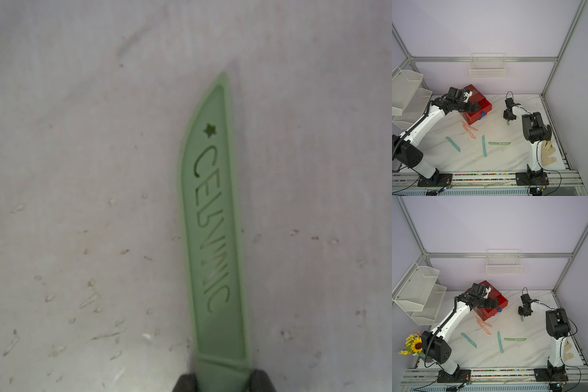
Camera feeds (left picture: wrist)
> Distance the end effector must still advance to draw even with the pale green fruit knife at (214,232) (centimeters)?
1.6 centimeters
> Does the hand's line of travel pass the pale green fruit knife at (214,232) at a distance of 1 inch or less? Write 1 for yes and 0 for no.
0
